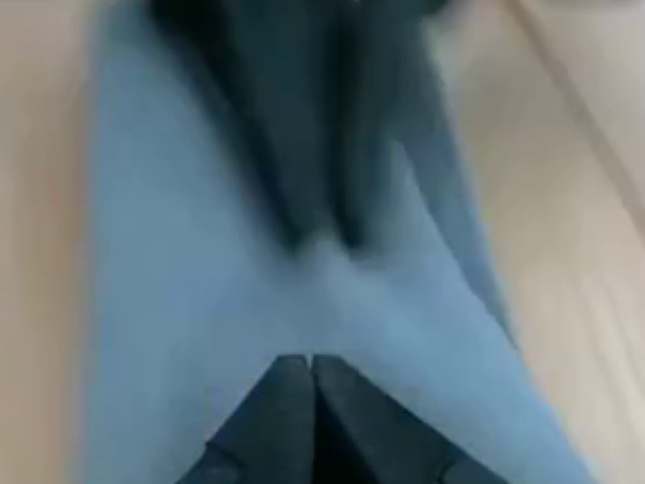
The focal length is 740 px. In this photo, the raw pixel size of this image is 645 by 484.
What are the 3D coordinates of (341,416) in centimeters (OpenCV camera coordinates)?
(0.2, 2.0, 8.4)

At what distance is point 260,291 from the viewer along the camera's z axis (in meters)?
0.14

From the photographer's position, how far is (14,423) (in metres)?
0.13

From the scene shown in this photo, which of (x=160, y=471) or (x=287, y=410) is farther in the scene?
(x=160, y=471)

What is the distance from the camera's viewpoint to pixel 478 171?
19.2 cm

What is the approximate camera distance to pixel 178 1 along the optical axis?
0.15 m

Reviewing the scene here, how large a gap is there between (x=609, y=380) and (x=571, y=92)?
0.324 feet

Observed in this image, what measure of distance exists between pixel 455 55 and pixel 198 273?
0.12 metres

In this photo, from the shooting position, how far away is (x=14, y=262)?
0.497 feet

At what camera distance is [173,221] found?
0.514 ft

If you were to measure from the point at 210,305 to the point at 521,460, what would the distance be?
0.06 m

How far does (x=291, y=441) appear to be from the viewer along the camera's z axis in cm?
7.6

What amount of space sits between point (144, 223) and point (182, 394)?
0.04 m

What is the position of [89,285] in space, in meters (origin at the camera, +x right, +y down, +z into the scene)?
(-0.047, 0.009, 0.146)

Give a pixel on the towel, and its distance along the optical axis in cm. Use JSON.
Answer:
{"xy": [194, 296], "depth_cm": 14.3}

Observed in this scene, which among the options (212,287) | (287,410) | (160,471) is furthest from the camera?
(212,287)

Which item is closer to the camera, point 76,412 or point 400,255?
point 76,412

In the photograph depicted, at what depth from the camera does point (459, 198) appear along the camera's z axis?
0.18m
